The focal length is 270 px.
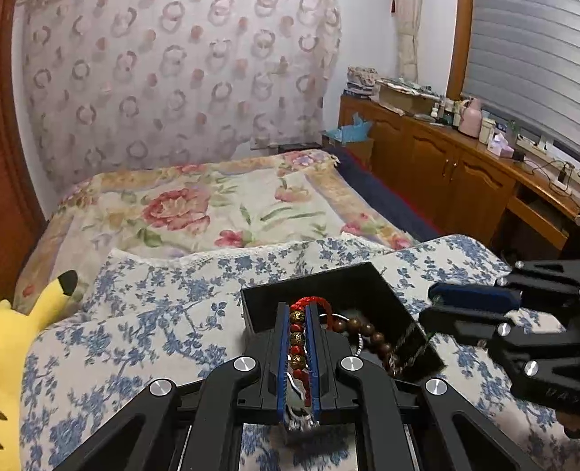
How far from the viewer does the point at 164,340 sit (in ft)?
0.763

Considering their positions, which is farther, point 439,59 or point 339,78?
point 339,78

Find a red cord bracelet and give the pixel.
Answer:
(300,340)

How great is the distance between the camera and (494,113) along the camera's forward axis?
125.1cm

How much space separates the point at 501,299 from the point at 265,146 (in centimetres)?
205.9

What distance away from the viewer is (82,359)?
7.68 inches

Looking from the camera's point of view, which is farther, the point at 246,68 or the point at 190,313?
the point at 246,68

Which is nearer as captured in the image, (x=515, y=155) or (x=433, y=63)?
(x=515, y=155)

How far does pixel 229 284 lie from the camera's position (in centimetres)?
63.5

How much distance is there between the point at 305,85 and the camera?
1.806 metres

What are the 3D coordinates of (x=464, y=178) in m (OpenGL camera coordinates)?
(0.911, 0.305, -1.190)

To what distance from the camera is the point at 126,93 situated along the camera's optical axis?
135.9 centimetres

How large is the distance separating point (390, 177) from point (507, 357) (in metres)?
1.785

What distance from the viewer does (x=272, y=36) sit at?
150.8 centimetres

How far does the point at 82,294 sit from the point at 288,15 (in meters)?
1.977

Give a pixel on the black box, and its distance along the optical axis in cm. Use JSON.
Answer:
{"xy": [382, 292], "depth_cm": 23.8}

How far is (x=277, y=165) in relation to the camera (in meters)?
1.234

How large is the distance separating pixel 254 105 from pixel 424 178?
125.2cm

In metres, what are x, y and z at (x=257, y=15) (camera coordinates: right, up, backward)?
(-0.234, 1.487, -1.384)
